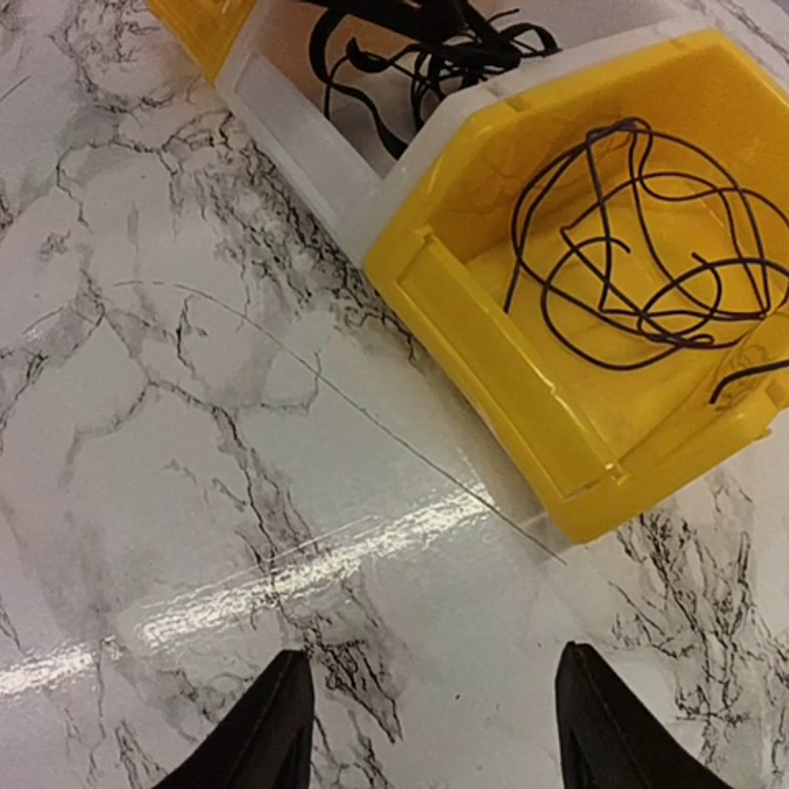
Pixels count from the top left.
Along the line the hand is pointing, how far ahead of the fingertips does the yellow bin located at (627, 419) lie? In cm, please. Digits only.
12.2
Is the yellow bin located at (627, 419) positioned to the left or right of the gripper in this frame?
right
